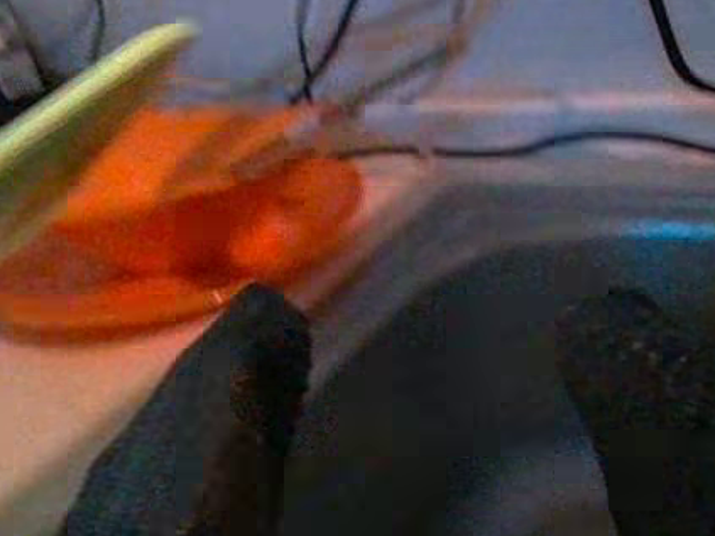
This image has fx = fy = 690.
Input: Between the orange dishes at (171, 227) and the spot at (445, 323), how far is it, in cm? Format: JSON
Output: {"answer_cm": 13.8}
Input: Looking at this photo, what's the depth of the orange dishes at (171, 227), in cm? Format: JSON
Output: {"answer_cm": 32.0}
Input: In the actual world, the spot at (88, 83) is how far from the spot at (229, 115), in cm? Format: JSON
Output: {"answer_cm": 29.5}
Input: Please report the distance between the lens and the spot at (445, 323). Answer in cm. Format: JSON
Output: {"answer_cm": 33.2}
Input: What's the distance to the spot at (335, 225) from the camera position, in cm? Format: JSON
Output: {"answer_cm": 37.0}
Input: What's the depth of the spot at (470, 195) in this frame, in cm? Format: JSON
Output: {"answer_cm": 40.4}
